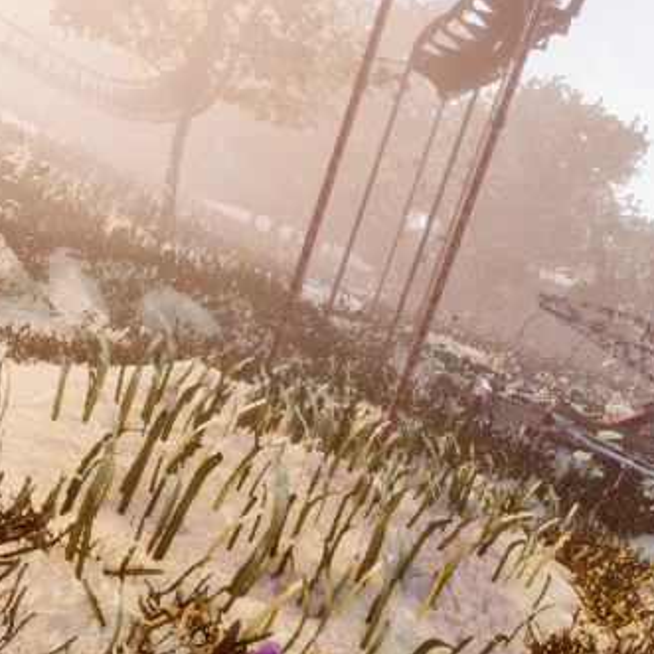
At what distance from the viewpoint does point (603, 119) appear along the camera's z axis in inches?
2820

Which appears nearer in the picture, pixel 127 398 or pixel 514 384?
pixel 127 398

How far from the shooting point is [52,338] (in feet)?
38.9

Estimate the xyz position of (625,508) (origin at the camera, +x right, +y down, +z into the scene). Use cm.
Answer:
(632, 389, 1305)

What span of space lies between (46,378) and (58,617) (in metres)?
5.14

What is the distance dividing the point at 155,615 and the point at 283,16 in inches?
982

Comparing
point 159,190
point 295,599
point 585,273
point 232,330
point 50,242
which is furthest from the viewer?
point 585,273

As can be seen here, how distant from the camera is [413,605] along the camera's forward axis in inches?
239

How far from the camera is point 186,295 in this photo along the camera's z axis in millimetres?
17092

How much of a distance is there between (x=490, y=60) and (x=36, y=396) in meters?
12.6

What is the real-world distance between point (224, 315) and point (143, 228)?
13921mm

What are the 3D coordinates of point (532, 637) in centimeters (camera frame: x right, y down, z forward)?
(217, 330, 643)

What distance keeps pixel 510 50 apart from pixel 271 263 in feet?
103

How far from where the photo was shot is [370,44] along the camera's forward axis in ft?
31.1

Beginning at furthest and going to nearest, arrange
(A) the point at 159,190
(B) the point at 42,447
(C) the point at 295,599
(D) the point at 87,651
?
1. (A) the point at 159,190
2. (B) the point at 42,447
3. (C) the point at 295,599
4. (D) the point at 87,651

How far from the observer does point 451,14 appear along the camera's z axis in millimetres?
15478

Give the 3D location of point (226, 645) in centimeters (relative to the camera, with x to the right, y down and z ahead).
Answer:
(-59, 187, 357)

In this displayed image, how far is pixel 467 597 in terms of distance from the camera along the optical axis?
6969mm

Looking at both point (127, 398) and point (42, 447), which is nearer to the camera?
point (42, 447)

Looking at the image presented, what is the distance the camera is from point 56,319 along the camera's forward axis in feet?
43.4

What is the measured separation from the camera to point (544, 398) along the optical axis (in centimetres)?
2277

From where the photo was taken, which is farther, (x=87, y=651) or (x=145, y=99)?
(x=145, y=99)

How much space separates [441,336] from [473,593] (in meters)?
31.1
